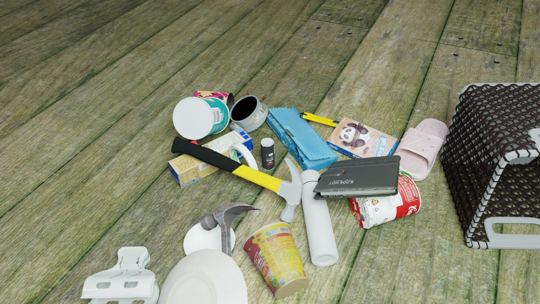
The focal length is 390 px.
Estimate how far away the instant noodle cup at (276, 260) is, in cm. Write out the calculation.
Edges: (261, 227), (294, 293)
True size across the line of sight ≈ 13.7 cm
Size in pixels = √((294 - 261)² + (293 - 227)²) = 74 px
Distance from the camera = focal length · true size / size in pixels = 390 · 13.7 / 74 = 72.2 cm
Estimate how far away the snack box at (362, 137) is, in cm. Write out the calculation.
Edges: (333, 130), (391, 155)
True size across the line of sight ≈ 15.6 cm
Size in pixels = √((391 - 333)² + (155 - 130)²) = 63 px
Distance from the camera = focal length · true size / size in pixels = 390 · 15.6 / 63 = 96.6 cm
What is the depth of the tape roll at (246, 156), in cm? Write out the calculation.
Edges: (228, 150), (257, 164)
True size across the line of sight ≈ 7.5 cm
Size in pixels = √((257 - 228)² + (164 - 150)²) = 32 px
Distance from the camera = focal length · true size / size in pixels = 390 · 7.5 / 32 = 91.4 cm
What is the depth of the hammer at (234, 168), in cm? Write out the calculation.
Edges: (175, 137), (294, 211)
True size across the line of sight ≈ 31.1 cm
Size in pixels = √((294 - 175)² + (211 - 137)²) = 140 px
Distance from the camera = focal length · true size / size in pixels = 390 · 31.1 / 140 = 86.6 cm
